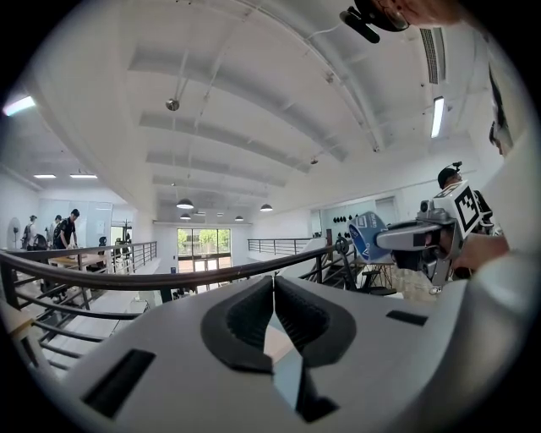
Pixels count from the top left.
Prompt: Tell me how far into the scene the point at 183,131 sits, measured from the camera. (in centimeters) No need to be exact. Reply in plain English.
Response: The camera sees the point at 183,131 at a depth of 223 centimeters.

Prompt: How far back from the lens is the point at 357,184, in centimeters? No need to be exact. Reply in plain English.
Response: The point at 357,184 sits 355 centimeters from the camera.

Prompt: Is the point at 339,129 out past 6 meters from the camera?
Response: No

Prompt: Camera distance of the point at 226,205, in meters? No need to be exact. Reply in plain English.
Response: Seen from the camera, the point at 226,205 lies at a depth of 6.42 meters.

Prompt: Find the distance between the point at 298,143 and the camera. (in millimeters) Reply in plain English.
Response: Looking through the camera, the point at 298,143 is about 3260 millimeters away.

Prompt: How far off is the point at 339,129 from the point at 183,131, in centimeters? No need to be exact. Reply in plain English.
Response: Going straight from the point at 183,131 to the point at 339,129 covers 366 centimeters.

